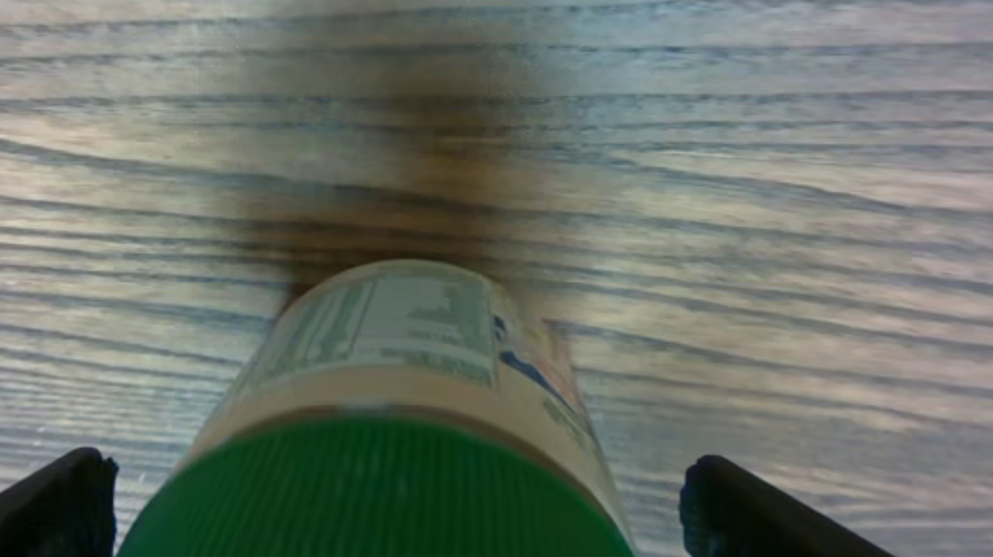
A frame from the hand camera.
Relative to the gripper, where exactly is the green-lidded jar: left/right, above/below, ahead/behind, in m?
Left: 0.002 metres, then up: 0.027 metres, then back: 0.027 metres
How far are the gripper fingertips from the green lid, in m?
Roughly 0.042 metres
